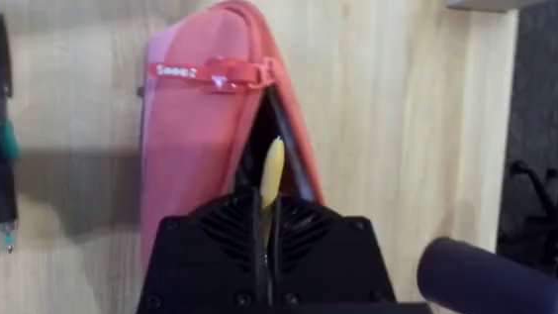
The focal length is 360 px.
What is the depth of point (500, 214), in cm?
186.1
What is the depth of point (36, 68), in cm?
22.1
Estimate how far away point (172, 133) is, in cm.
20.5
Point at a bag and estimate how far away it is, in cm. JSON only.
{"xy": [221, 104], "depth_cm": 19.0}
